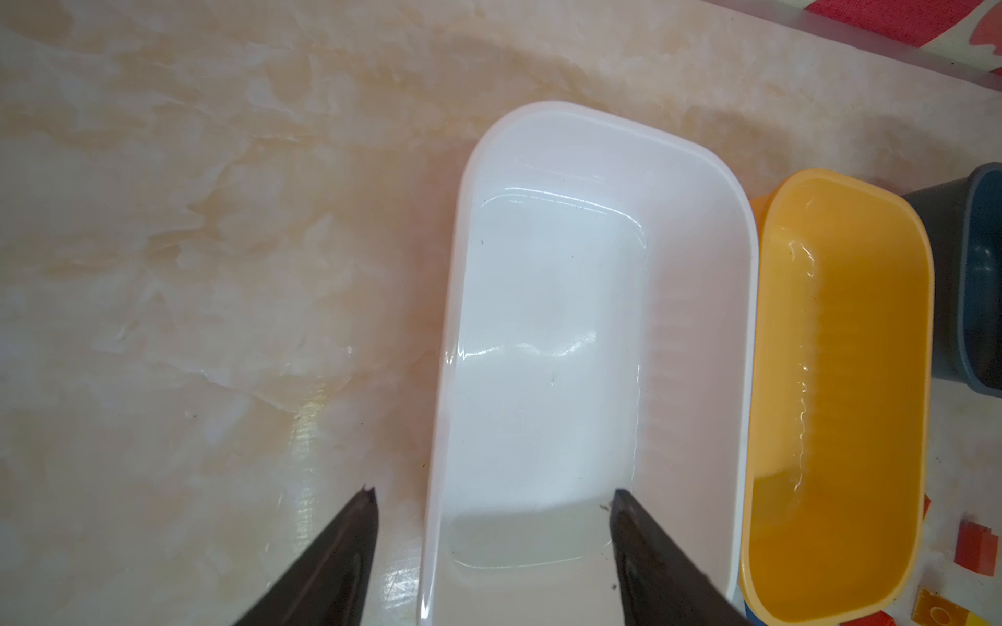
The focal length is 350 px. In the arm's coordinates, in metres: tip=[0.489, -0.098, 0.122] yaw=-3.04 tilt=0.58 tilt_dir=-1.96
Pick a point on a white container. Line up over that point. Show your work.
White container: at (600, 335)
Going straight down, the gripper lands at: (434, 411)
Error right in the image ≈ 0.105 m
Error up in the image ≈ 0.038 m
Image right, in the arm's axes = (cos(yaw), sin(yaw)) = (cos(-3.04), sin(-3.04)) = (-0.995, -0.101)
Image up, in the arm's axes = (-sin(yaw), cos(yaw)) = (0.101, -0.995)
Move = error right * image right + error up * image up = 0.105 * (-0.995, -0.101) + 0.038 * (0.101, -0.995) = (-0.101, -0.048) m
Goal = tip + move = (0.489, -0.098) + (-0.101, -0.048) = (0.388, -0.146) m
Distance to move = sqrt((-0.101)^2 + (-0.048)^2) = 0.112 m
Lined up before moving (within 0.02 m)? 0.112 >= 0.02, so no
